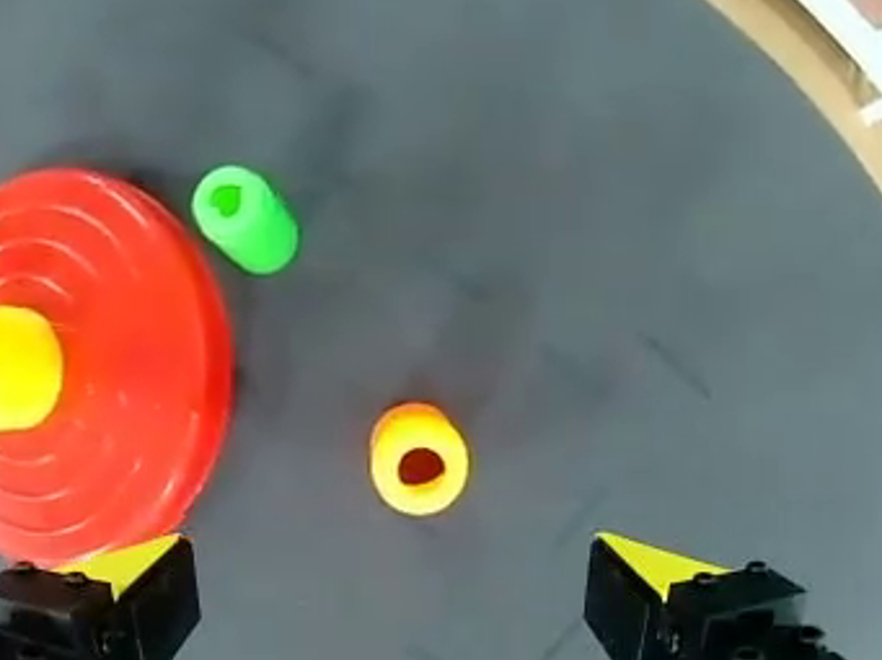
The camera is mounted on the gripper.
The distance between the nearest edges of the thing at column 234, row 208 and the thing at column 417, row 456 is 7cm.
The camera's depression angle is 84°.
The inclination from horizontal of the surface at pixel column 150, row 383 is 4°.
